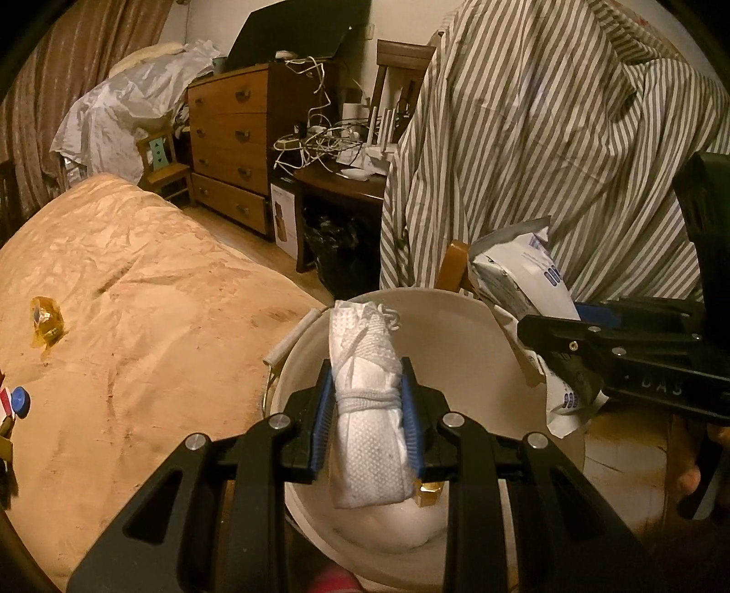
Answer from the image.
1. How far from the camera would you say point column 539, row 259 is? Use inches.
5.6 inches
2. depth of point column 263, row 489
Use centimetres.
5.0 centimetres
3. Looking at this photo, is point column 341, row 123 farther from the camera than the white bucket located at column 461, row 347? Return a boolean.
True
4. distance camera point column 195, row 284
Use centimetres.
26.9 centimetres
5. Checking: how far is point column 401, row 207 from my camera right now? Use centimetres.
68.2 centimetres
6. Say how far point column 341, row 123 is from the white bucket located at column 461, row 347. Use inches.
41.3 inches
